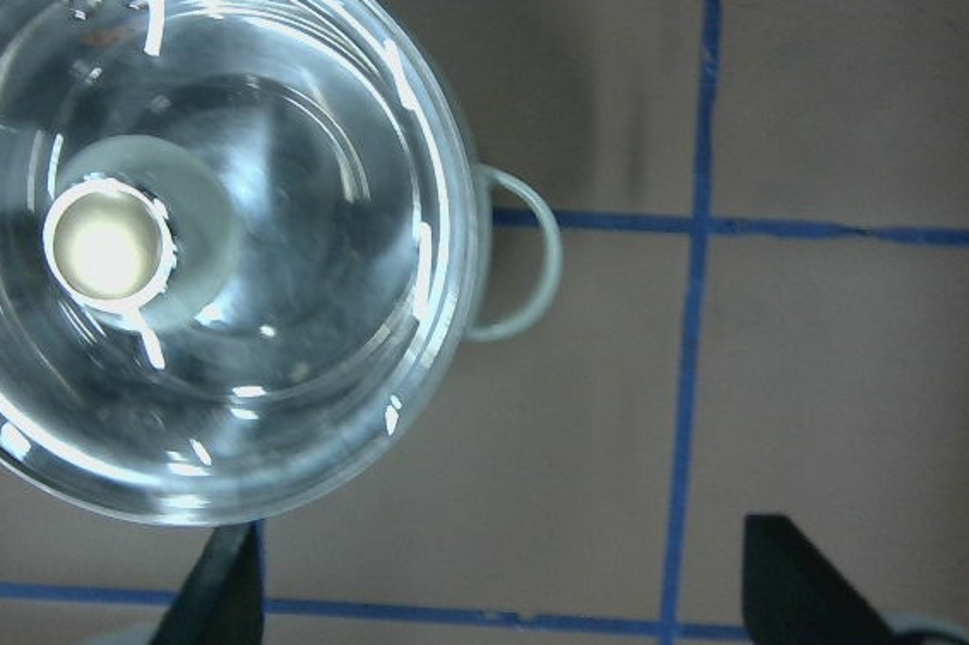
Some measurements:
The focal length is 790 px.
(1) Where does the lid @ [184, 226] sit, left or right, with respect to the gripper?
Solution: left
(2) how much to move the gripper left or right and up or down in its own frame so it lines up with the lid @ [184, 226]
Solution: left by 0.099 m, up by 0.056 m
